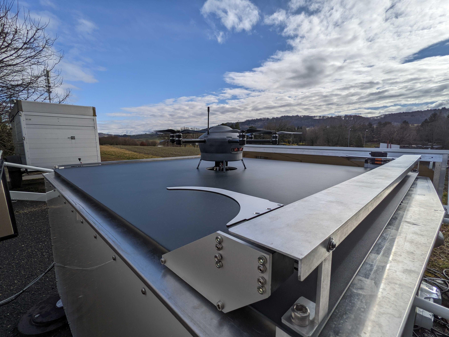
Operator: Measure longest side of the drone body at pixel (222, 143).
Robot: About 0.958 m
Operator: Which is closest to the camera between the drone body at pixel (222, 143) and the metal support leg at pixel (323, 289)?
Robot: The metal support leg
